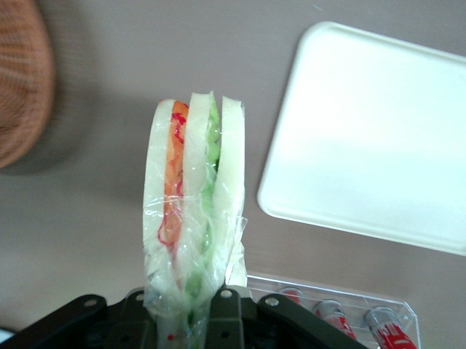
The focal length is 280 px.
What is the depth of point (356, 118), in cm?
37.8
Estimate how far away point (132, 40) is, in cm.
34.7
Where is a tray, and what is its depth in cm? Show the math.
Position in the image: (371, 131)
Edge pixels: (359, 233), (399, 40)
Apparent span = √((399 − 359)² + (233 − 40)²) = 197 px
Physical span ≈ 27.3 cm
Distance = focal length × physical span ÷ apparent span = 280 × 27.3 ÷ 197 = 38.8 cm
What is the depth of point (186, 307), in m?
0.105
